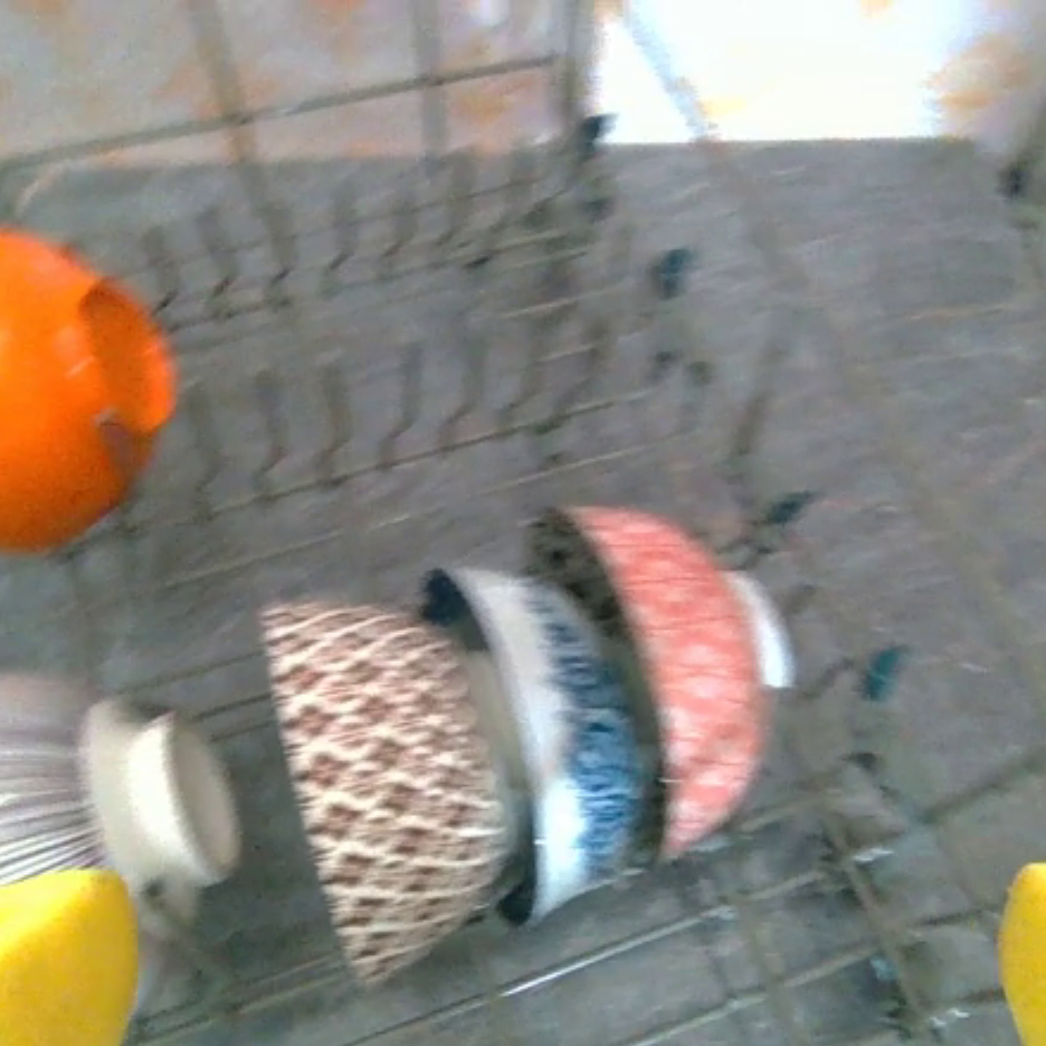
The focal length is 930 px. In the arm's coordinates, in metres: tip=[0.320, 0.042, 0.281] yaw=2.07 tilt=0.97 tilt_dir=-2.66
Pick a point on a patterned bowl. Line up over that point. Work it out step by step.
Patterned bowl: at (391, 761)
Where the gripper would land: (557, 1035)
Offset right in the image ≈ -0.042 m
Offset up in the image ≈ 0.056 m
Image right, in the arm's axes = (cos(yaw), sin(yaw)) = (cos(2.07), sin(2.07)) = (-0.479, 0.878)
Image up, in the arm's axes = (-sin(yaw), cos(yaw)) = (-0.878, -0.479)
Move = offset right * image right + offset up * image up = -0.042 * (-0.479, 0.878) + 0.056 * (-0.878, -0.479) = (-0.029, -0.064) m
New position = tip + move = (0.320, 0.042) + (-0.029, -0.064) = (0.291, -0.022) m
Length of the move = sqrt((-0.029)^2 + (-0.064)^2) = 0.070 m
Already lined up (within 0.02 m)? 0.070 >= 0.02, so no
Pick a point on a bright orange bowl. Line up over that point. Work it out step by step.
Bright orange bowl: at (10, 379)
Where the gripper would land: (557, 1035)
Offset right in the image ≈ -0.170 m
Offset up in the image ≈ 0.176 m
Image right, in the arm's axes = (cos(yaw), sin(yaw)) = (cos(2.07), sin(2.07)) = (-0.479, 0.878)
Image up, in the arm's axes = (-sin(yaw), cos(yaw)) = (-0.878, -0.479)
Move = offset right * image right + offset up * image up = -0.170 * (-0.479, 0.878) + 0.176 * (-0.878, -0.479) = (-0.073, -0.234) m
New position = tip + move = (0.320, 0.042) + (-0.073, -0.234) = (0.247, -0.192) m
Length of the move = sqrt((-0.073)^2 + (-0.234)^2) = 0.245 m
Already lined up (within 0.02 m)? 0.245 >= 0.02, so no
